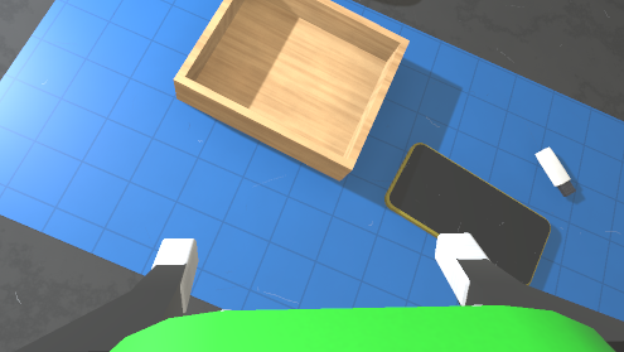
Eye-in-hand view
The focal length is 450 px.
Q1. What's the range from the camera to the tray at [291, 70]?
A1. 16.5 inches

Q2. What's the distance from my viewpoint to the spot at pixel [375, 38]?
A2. 16.5 inches

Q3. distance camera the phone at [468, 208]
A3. 16.3 inches

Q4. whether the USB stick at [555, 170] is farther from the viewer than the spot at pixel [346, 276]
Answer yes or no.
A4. yes

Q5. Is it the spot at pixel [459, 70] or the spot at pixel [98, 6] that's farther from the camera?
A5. the spot at pixel [459, 70]

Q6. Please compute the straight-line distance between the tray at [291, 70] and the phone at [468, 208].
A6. 8.0 inches

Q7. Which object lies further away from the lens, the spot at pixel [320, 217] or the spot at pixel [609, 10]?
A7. the spot at pixel [609, 10]

